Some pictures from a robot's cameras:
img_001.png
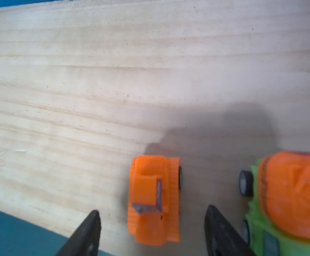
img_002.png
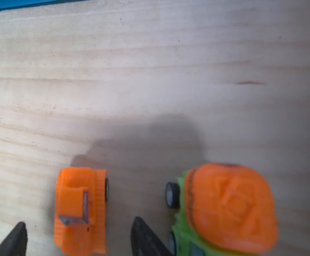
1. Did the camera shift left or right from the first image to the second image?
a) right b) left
a
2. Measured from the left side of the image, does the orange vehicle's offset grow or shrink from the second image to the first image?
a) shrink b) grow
b
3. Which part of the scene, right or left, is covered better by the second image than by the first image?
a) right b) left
a
